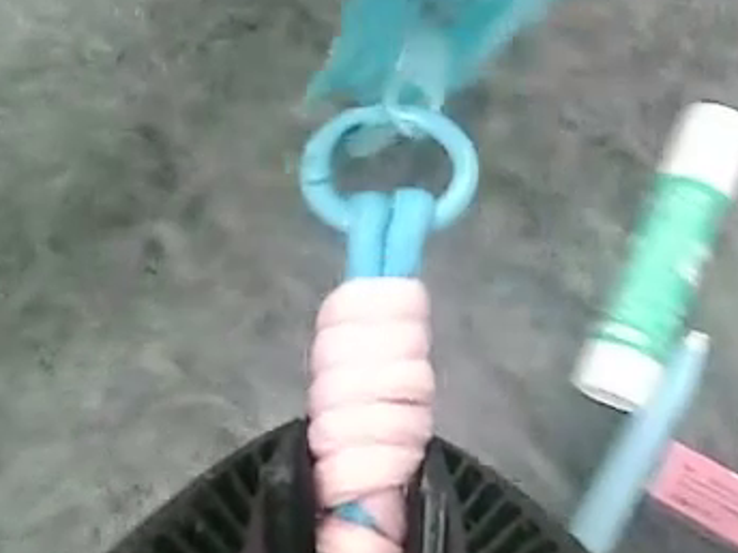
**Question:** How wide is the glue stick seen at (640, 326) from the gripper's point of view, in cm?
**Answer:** 1.9 centimetres

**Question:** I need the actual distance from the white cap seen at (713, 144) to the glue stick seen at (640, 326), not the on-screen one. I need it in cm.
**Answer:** 5.3 centimetres

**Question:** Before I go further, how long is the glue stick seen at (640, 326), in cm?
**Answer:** 8.4 centimetres

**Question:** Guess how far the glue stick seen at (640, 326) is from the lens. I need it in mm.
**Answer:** 239 millimetres

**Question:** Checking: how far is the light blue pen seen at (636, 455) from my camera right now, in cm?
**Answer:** 24.4 centimetres

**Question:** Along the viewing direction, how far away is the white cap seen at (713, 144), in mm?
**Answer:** 250 millimetres

